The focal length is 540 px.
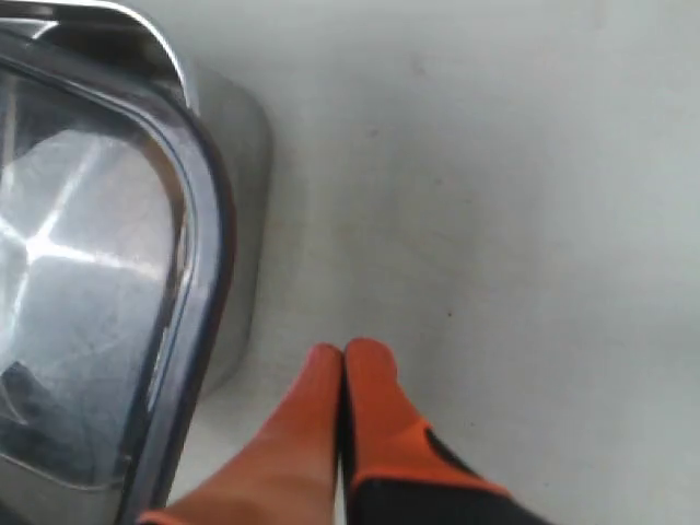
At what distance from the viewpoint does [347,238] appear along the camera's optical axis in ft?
0.661

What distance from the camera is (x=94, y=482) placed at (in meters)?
0.162

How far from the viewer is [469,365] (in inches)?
7.35

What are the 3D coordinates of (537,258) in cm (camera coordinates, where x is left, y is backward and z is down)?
(-6.2, -17.6, 0.6)

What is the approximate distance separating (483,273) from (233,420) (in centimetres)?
12.2

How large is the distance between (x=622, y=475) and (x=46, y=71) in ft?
0.685

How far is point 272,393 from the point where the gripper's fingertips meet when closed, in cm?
10.7

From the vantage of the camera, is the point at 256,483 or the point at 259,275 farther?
the point at 259,275

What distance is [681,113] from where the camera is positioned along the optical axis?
158 millimetres

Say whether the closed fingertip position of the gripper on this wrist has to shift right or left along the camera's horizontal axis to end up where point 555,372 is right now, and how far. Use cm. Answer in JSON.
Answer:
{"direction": "right", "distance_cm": 6.8}

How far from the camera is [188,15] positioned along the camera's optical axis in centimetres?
22.2

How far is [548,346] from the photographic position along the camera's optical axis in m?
0.176

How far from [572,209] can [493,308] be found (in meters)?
0.041

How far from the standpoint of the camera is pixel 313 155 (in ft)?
0.673

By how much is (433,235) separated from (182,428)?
101 millimetres

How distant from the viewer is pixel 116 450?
0.519 ft

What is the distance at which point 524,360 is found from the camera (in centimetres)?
17.9

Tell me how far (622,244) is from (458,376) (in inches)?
2.70

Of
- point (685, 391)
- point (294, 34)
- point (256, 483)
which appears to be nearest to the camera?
point (256, 483)

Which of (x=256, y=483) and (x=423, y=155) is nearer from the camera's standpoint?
(x=256, y=483)

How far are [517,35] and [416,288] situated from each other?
90mm

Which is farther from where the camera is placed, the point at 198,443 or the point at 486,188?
the point at 198,443

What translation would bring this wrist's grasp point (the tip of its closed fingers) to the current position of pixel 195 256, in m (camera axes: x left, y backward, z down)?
(0.037, -0.013, -0.028)

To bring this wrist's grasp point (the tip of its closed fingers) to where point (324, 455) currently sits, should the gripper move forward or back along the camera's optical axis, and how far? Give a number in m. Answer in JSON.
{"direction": "back", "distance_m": 0.045}

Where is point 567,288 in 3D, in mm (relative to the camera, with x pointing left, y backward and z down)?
(-70, -173, 16)

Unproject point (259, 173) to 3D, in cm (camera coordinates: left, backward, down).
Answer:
(3.4, -20.7, -2.5)

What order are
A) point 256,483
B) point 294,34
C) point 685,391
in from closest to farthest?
point 256,483, point 685,391, point 294,34
